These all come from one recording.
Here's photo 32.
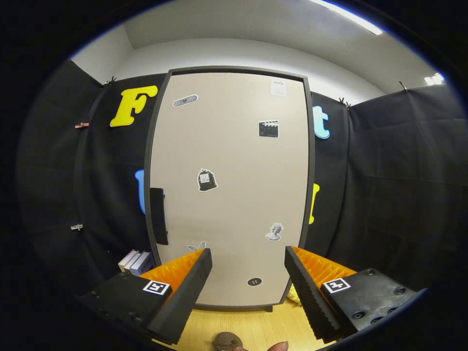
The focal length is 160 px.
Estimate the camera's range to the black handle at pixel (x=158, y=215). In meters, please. 0.31
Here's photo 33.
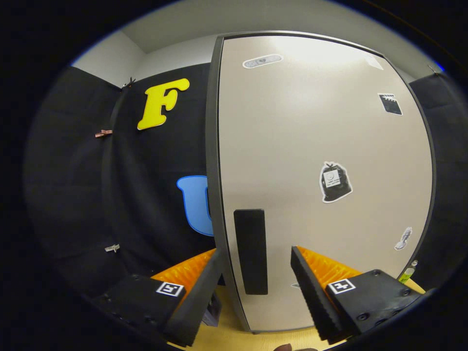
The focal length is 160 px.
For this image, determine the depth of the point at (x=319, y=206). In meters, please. 0.16
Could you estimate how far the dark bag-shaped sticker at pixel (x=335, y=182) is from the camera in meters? 0.16
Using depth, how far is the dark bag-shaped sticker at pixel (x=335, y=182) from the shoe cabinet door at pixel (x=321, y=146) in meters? 0.05
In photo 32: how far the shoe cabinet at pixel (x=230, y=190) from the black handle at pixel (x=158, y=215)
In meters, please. 0.17
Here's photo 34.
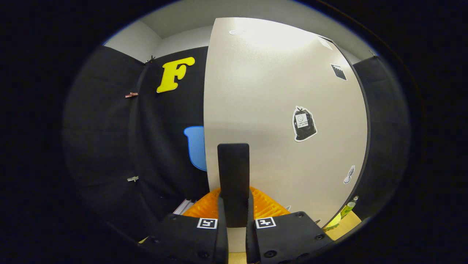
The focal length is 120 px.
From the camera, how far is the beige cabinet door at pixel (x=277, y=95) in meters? 0.16
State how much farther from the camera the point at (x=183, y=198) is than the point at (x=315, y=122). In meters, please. 0.48
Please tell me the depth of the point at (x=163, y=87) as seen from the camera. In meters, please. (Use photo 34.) 0.63
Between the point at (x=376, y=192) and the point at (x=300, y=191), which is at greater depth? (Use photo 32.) point at (x=376, y=192)
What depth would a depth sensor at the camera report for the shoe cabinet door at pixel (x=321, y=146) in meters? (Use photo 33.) 0.16
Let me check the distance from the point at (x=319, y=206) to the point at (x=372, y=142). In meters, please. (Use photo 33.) 0.12
